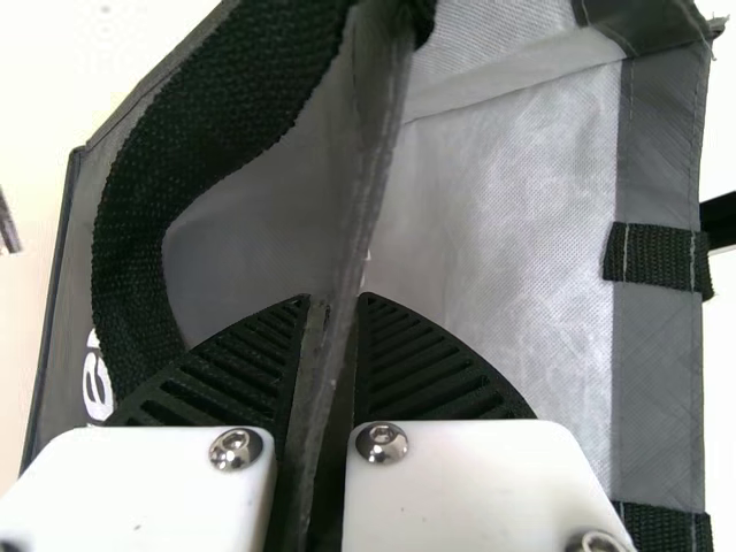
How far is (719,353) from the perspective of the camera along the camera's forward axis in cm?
34.1

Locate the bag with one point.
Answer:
(506, 207)
